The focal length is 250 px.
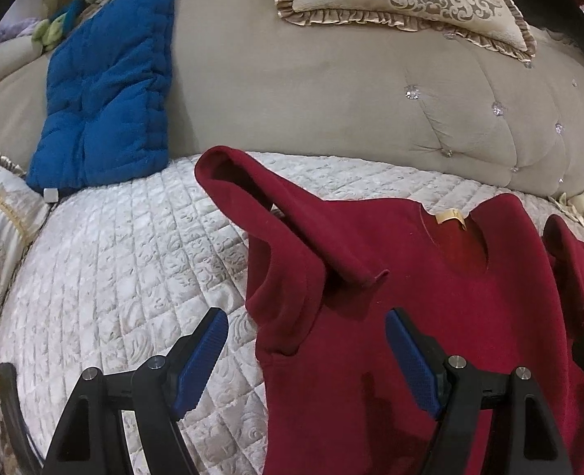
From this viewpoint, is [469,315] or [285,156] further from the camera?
[285,156]

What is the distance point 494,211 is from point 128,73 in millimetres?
610

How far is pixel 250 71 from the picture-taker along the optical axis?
0.371 metres

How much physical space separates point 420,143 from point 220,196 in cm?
34.3

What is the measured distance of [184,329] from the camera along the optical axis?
0.194 m

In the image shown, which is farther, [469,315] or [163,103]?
[163,103]

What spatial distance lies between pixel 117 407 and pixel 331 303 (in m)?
0.160

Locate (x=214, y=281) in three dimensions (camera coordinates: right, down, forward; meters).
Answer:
(-0.074, 0.042, 0.232)

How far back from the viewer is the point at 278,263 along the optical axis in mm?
141

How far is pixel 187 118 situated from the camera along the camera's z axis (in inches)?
17.84

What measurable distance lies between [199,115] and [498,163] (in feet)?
1.901

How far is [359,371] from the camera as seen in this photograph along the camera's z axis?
14.8cm

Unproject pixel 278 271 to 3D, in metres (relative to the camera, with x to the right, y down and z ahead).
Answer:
(-0.008, 0.019, 0.142)

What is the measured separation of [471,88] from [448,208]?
21.5cm

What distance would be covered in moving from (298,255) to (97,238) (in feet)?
1.047

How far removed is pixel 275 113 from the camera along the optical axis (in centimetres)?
40.8

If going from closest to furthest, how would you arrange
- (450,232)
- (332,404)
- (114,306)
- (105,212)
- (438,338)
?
(332,404), (438,338), (114,306), (450,232), (105,212)

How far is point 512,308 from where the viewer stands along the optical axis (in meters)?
0.165

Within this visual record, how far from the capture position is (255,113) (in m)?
0.417

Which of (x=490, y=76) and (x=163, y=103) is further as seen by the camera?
(x=163, y=103)

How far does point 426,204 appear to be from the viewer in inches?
11.82

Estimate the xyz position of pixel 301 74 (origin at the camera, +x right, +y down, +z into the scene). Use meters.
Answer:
(0.013, -0.268, 0.355)

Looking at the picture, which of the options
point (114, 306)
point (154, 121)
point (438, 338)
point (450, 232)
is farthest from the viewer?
point (154, 121)
